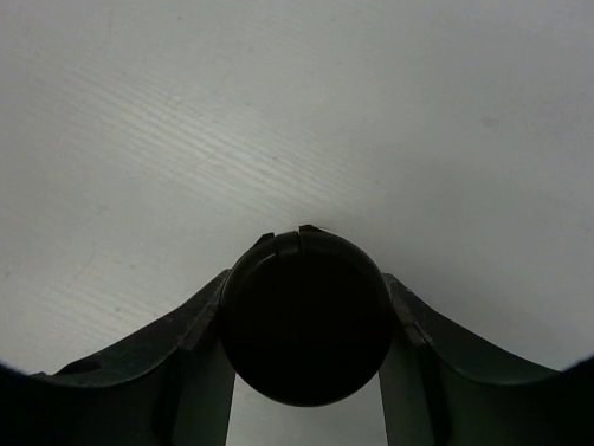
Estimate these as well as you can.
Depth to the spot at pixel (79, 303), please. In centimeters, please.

21.6 cm

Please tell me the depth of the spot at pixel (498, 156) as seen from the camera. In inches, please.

8.5 in

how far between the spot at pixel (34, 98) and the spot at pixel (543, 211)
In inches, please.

9.5 in

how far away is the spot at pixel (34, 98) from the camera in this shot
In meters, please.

0.215 m

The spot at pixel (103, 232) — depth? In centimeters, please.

21.5 cm

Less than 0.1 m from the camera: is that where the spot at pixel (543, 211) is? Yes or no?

No

